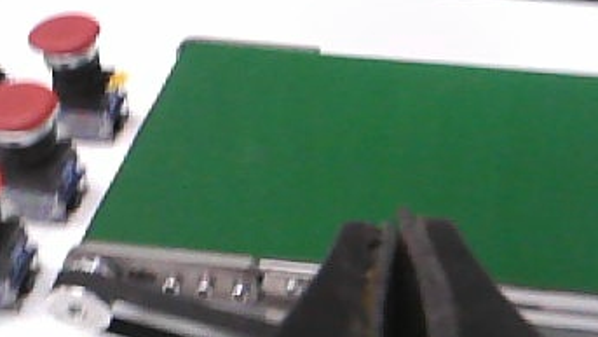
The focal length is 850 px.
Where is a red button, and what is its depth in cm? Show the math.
Pixel: (68, 32)
Edges: (30, 34), (98, 34)
Size in pixels = 98 - 30 = 68 px
Real size ≈ 3.6 cm
Depth = focal length × real size / size in pixels = 850 × 3.6 / 68 = 45.0 cm
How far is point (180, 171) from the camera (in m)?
0.395
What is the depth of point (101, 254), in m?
0.354
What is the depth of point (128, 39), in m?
0.590
